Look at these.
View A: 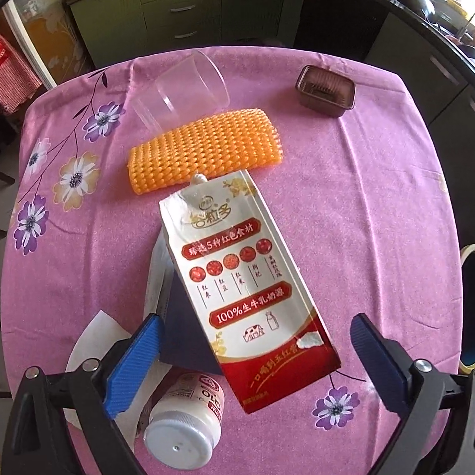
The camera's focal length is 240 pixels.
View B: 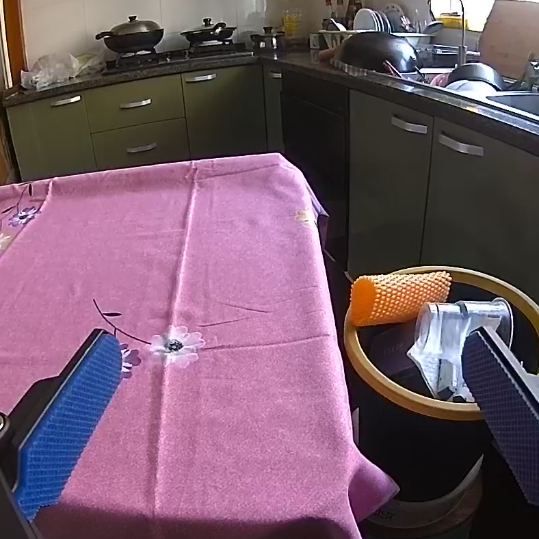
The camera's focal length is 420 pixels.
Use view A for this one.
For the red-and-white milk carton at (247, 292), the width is 51 mm.
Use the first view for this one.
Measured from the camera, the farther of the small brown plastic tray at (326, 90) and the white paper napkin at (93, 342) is the small brown plastic tray.
